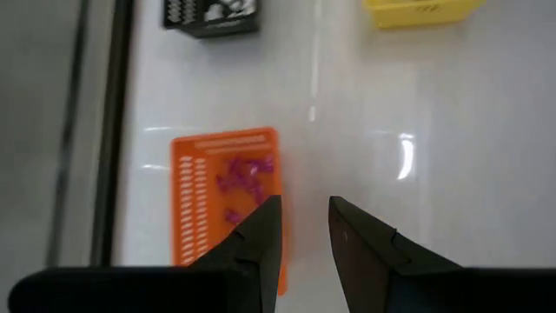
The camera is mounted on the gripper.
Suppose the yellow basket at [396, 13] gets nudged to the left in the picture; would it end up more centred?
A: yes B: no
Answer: A
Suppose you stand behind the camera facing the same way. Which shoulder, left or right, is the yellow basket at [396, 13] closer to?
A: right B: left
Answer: A
